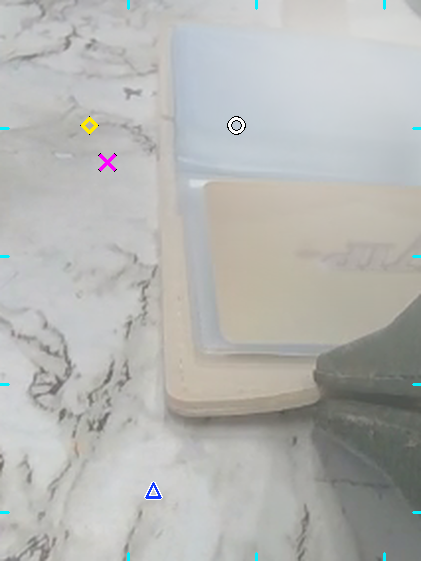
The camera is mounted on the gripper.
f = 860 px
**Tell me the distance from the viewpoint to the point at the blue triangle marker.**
134 millimetres

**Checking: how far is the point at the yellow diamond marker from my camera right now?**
221 millimetres

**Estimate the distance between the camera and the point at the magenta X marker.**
208 millimetres

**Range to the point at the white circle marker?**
220 millimetres

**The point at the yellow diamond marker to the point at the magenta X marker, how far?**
18 millimetres

